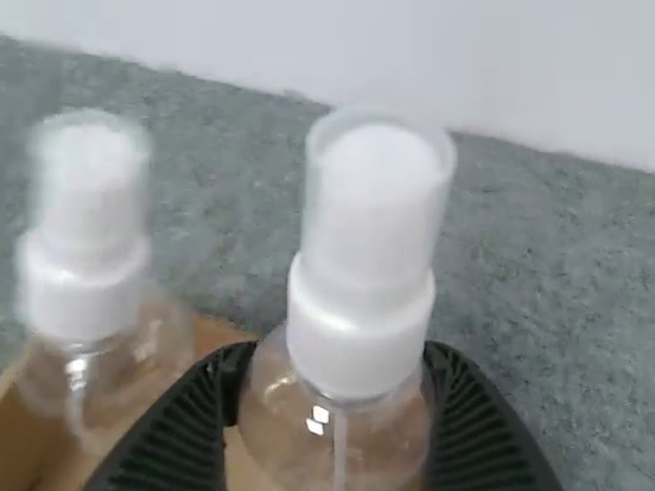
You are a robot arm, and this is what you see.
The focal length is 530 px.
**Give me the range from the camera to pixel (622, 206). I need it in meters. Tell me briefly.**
Pixel (622, 206) has a depth from the camera of 0.358 m.

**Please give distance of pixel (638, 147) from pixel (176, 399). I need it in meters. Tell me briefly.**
A straight line from pixel (638, 147) to pixel (176, 399) would be 0.414 m long.

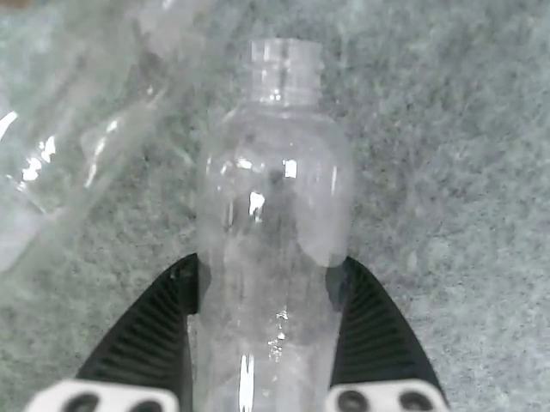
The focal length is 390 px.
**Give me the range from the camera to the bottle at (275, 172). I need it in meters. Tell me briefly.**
The bottle at (275, 172) has a depth from the camera of 0.116 m.

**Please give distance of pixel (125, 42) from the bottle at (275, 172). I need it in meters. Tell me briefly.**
A straight line from pixel (125, 42) to the bottle at (275, 172) would be 0.055 m long.

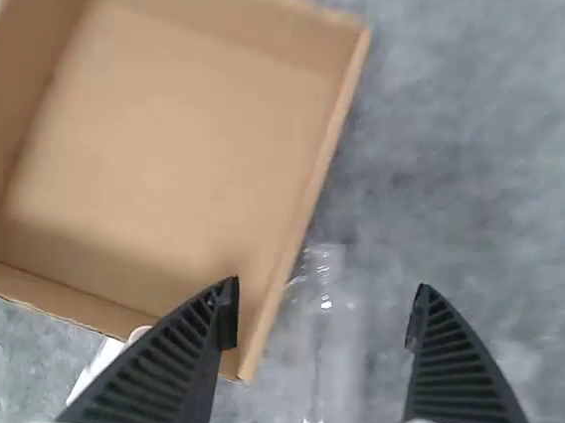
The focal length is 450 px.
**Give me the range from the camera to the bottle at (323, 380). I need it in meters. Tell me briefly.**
The bottle at (323, 380) has a depth from the camera of 0.229 m.

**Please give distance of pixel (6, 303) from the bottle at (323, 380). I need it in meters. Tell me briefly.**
A straight line from pixel (6, 303) to the bottle at (323, 380) would be 0.172 m long.

